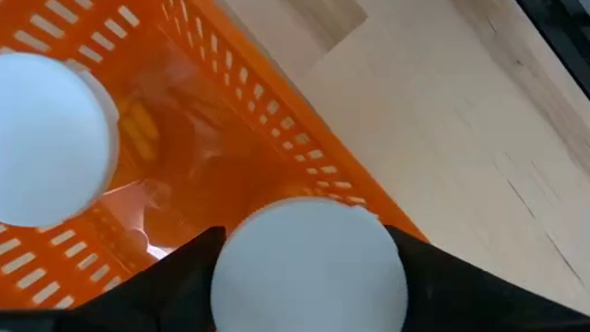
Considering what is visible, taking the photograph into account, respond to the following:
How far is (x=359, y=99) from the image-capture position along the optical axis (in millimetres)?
166

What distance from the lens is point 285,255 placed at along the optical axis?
0.254 ft

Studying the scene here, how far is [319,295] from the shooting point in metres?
0.077

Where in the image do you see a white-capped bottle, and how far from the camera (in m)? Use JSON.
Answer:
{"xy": [310, 284], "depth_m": 0.077}

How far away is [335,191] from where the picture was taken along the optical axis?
0.458 ft

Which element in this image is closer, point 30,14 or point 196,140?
point 30,14

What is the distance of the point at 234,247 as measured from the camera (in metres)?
0.077

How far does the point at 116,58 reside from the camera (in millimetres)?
150

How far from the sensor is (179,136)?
160 mm

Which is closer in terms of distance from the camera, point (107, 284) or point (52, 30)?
point (52, 30)

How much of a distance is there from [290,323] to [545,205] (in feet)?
0.509

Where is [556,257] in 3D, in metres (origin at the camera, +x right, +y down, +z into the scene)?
(0.123, 0.043, 0.180)

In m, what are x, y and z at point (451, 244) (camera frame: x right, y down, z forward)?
(0.072, 0.036, 0.175)

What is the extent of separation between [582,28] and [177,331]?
0.205m

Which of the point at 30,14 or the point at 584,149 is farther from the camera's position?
the point at 584,149

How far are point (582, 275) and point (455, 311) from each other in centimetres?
15.8

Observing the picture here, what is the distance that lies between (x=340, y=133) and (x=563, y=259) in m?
0.122

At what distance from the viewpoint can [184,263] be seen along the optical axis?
3.05 inches
